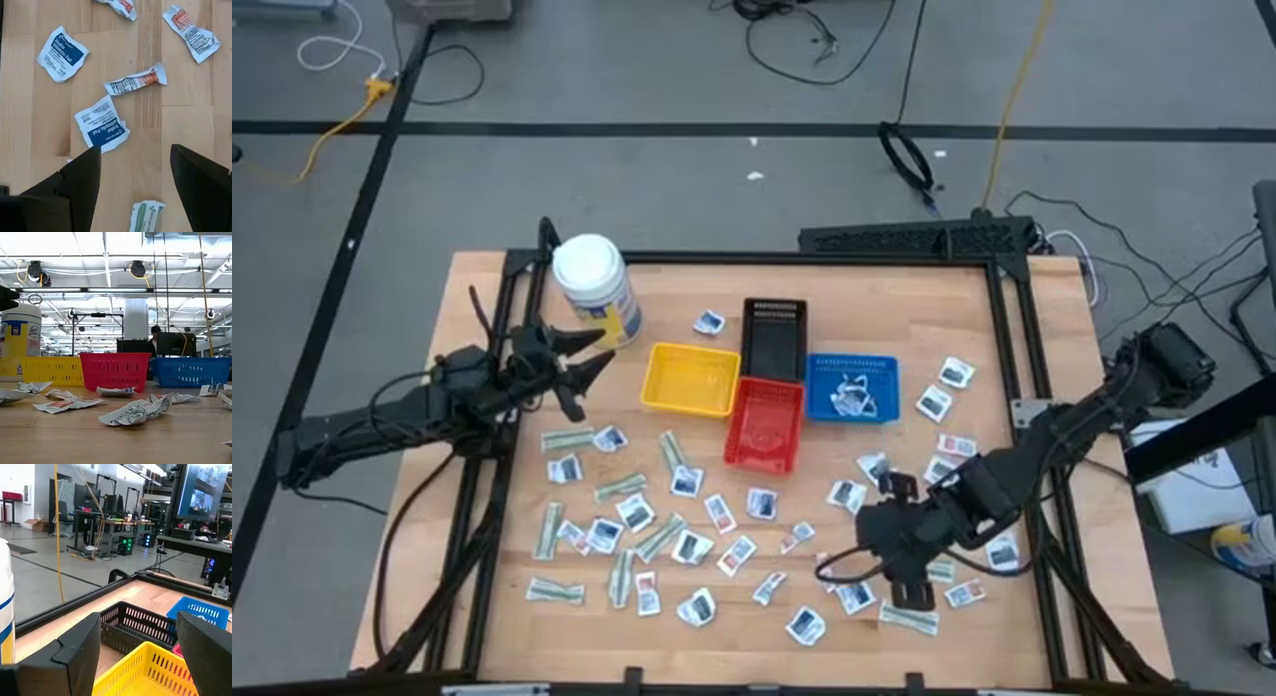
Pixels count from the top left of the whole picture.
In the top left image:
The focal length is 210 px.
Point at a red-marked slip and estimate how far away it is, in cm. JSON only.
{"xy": [135, 81], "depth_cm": 20.4}
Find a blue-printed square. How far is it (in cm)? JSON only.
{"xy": [101, 129], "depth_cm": 21.3}
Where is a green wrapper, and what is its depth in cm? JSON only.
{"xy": [143, 216], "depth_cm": 19.7}
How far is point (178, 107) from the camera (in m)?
0.20
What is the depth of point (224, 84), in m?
0.19
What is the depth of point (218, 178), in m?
0.07
